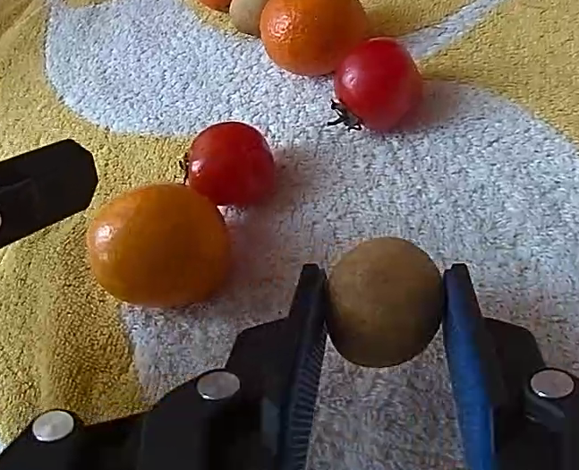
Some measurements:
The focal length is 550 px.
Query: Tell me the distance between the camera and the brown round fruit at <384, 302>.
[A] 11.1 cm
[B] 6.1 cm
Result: A
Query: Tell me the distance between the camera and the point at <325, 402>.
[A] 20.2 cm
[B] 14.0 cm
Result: B
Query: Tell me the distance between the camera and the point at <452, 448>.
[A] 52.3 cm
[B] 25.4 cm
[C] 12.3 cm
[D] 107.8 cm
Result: C
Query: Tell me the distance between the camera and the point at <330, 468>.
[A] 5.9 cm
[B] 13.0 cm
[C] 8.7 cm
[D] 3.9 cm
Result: B
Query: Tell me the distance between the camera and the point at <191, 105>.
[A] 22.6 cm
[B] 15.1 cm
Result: A
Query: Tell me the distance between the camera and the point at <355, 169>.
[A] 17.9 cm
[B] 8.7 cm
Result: A
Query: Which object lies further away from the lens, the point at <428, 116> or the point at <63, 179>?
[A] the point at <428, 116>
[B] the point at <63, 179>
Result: A
